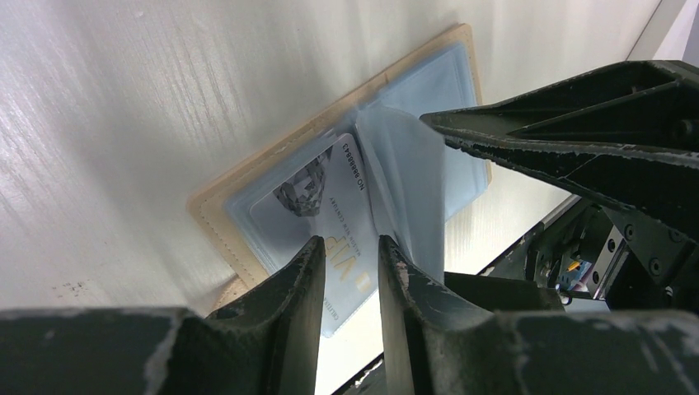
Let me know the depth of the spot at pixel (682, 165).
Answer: 8.4 centimeters.
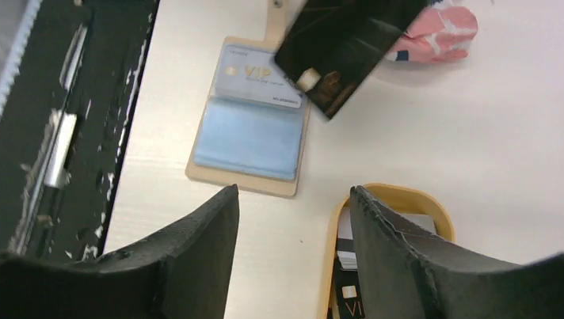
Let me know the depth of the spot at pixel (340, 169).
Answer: 33.5 centimeters.
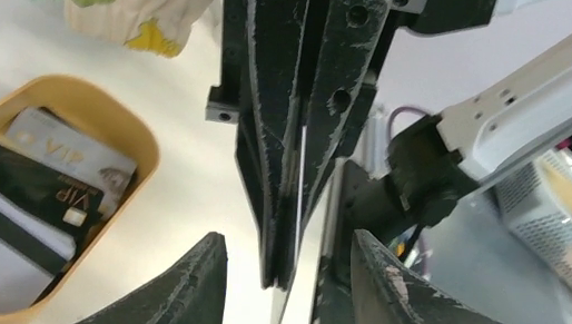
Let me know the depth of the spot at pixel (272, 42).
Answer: 17.5 centimeters.
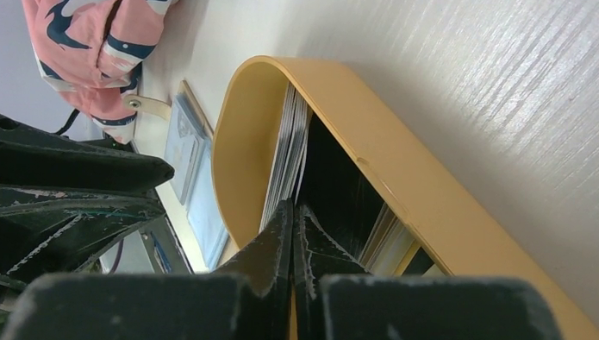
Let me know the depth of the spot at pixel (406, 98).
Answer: 15.1 centimeters.
